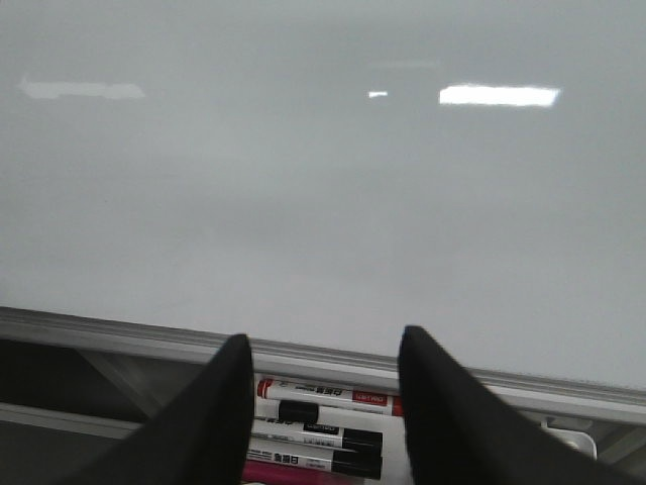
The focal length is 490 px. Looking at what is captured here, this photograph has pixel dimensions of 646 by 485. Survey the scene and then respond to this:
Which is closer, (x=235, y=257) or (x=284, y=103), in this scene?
(x=284, y=103)

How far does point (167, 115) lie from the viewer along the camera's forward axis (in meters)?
0.241

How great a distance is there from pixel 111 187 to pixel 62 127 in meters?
0.037

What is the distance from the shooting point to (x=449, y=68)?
8.35 inches

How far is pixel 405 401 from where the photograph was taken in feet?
0.358

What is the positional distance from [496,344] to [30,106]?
0.265 m

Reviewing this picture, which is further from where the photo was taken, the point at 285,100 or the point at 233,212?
the point at 233,212

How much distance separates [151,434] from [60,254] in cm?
24.2

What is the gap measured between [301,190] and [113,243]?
11.1 cm

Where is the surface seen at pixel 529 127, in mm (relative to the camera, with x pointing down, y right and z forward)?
(-45, 87, 215)

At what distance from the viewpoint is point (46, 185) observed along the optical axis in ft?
0.875

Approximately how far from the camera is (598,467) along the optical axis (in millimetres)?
64

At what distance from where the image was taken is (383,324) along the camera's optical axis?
0.262 meters

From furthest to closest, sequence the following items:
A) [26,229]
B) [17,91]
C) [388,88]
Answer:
[26,229]
[17,91]
[388,88]

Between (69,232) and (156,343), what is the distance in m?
0.078

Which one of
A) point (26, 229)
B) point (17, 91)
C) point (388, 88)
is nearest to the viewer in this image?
point (388, 88)

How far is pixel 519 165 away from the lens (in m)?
0.221

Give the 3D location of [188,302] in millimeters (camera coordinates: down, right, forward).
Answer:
(40, -78, 277)

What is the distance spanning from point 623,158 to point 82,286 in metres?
0.284

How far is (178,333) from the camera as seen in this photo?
286 millimetres

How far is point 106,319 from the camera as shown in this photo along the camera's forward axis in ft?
0.959

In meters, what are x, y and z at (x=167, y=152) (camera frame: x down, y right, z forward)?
(-0.040, -0.080, 0.248)
